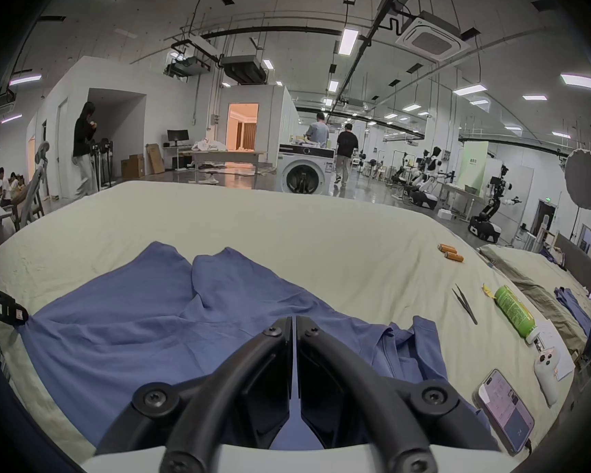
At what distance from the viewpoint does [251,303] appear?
0.30m

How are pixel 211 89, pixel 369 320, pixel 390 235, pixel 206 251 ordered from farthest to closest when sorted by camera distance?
pixel 211 89, pixel 390 235, pixel 206 251, pixel 369 320

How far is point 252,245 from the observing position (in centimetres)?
46.2

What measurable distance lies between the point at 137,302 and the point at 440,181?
5715mm

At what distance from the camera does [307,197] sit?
95.1 cm

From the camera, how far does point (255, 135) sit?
6.25 meters

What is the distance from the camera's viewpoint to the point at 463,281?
0.39m

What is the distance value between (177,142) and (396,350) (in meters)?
6.92

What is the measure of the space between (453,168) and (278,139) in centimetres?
630.8

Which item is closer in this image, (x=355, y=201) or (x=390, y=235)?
(x=390, y=235)

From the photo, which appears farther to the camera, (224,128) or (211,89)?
(224,128)

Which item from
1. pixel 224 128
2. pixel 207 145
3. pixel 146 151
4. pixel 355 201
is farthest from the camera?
pixel 224 128

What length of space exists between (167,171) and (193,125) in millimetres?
1892

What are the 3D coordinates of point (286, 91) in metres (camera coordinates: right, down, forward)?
(-0.345, -5.180, 5.720)

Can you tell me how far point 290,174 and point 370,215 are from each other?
142.7 centimetres

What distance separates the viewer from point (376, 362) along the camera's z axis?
19.8cm

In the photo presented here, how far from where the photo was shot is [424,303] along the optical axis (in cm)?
31.6

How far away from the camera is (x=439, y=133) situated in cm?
482.9

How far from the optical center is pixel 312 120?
285.66 inches

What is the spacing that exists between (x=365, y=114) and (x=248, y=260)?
346.14 inches

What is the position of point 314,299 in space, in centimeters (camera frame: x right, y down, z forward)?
(3.1, 10.5, 31.4)

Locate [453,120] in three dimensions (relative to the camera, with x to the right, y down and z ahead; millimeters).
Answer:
(5483, -4032, 4466)

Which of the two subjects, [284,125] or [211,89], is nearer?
[211,89]
